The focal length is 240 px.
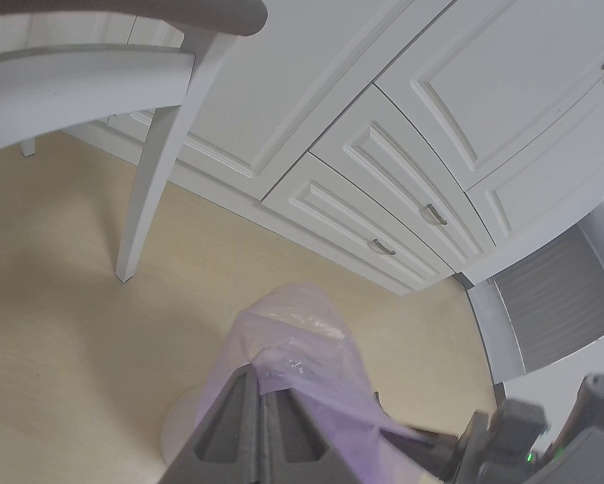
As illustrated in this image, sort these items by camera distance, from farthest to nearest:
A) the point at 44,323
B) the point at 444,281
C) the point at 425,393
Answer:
the point at 444,281 → the point at 425,393 → the point at 44,323

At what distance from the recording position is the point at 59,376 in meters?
0.207

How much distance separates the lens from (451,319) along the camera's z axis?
1482 mm

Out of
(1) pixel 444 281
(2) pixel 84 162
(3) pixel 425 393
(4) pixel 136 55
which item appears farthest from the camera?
(1) pixel 444 281

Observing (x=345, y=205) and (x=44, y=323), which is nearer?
(x=44, y=323)

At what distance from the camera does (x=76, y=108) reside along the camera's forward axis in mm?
76

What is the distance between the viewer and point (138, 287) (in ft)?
1.196

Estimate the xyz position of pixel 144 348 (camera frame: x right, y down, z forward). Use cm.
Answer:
(-25.3, 17.7, 32.2)

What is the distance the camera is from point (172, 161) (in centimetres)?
20.5

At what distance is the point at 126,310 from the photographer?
0.331 meters

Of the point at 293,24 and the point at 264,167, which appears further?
the point at 264,167

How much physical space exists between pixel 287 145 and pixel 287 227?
255 mm

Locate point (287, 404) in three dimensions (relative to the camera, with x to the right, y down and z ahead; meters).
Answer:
(-0.003, 0.052, 0.069)

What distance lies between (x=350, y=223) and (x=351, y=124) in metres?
0.282

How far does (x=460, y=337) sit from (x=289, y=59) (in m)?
1.829

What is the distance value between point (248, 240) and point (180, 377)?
370 millimetres

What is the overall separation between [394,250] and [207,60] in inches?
29.31

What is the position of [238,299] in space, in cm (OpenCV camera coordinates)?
(-13.5, 12.5, 50.4)

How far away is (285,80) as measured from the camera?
14.77 inches

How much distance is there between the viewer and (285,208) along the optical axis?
0.611 metres

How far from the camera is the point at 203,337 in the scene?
0.404 meters

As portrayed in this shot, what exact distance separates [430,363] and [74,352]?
4.043 ft

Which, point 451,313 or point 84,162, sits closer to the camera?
point 84,162
